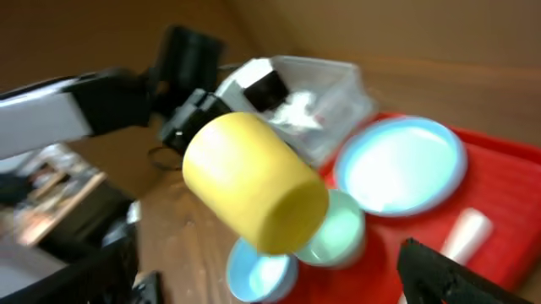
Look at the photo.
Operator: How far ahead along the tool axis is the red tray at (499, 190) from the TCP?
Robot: 21.2 cm
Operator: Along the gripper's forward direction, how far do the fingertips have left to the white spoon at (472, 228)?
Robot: 18.0 cm
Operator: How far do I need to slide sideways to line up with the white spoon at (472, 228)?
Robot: 23.6 cm to the right
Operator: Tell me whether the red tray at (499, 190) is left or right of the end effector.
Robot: right
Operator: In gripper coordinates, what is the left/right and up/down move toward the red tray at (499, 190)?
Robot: 28.1 cm to the right and 11.0 cm down
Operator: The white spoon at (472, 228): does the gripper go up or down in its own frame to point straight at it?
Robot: down
